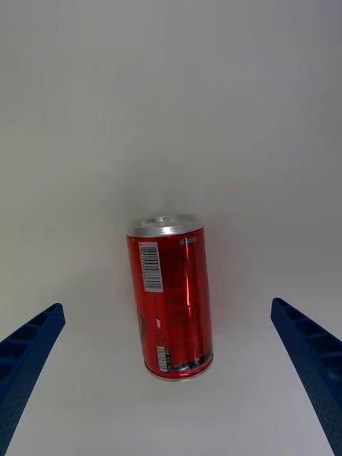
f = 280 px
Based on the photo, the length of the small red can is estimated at 114 millimeters.
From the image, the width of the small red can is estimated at 50 millimeters.
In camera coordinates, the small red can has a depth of 175 millimeters.
